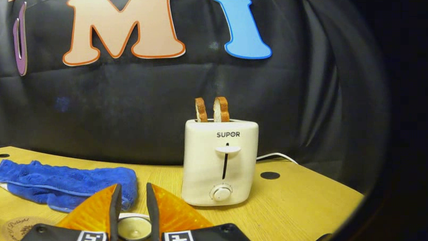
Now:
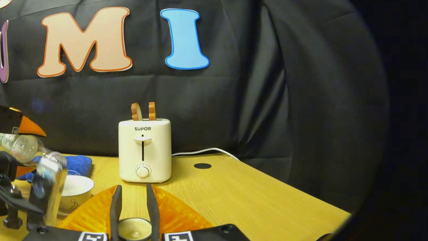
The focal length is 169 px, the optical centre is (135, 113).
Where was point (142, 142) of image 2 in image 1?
[226, 154]
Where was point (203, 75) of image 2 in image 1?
[267, 67]
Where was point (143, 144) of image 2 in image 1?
[227, 156]
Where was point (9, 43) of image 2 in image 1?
[28, 29]
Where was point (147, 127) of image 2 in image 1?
[235, 133]
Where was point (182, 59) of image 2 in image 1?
[242, 46]
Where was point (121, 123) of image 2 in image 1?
[189, 126]
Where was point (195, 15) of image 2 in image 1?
[247, 0]
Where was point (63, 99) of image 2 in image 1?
[96, 94]
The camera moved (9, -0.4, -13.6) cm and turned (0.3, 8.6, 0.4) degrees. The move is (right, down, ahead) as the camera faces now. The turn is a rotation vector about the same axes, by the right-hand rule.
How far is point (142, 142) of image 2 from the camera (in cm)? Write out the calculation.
Same point in image 1: (226, 154)
Lens distortion: too large to triangulate
Depth by eye ≈ 38.4 cm
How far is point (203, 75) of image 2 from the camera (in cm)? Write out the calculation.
Same point in image 1: (267, 67)
Lens distortion: too large to triangulate
Depth by eye ≈ 59.3 cm
